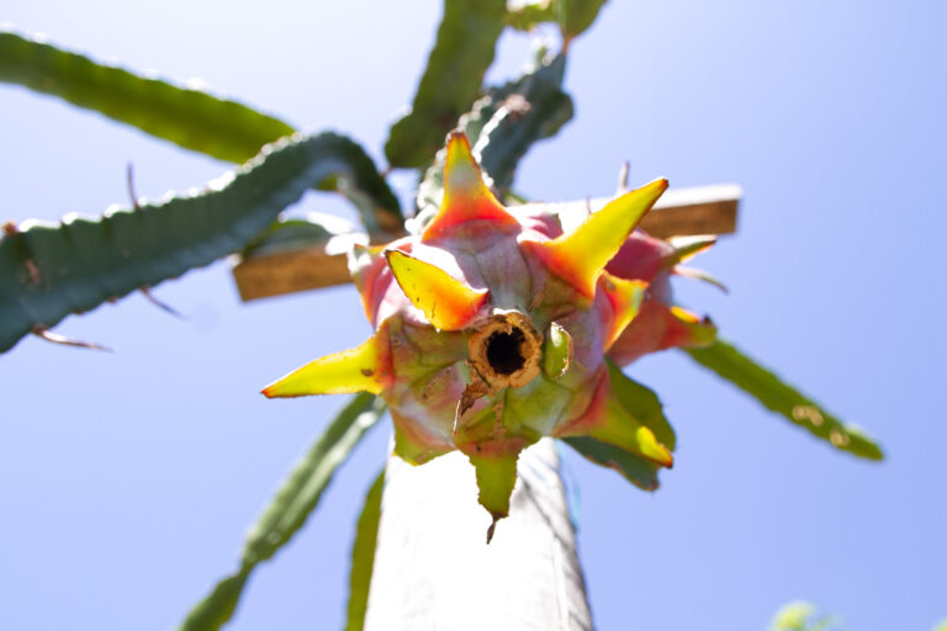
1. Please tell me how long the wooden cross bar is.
That's around 34.7 centimetres.
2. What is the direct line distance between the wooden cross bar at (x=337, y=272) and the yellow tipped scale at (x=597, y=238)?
That's roughly 44.0 centimetres.
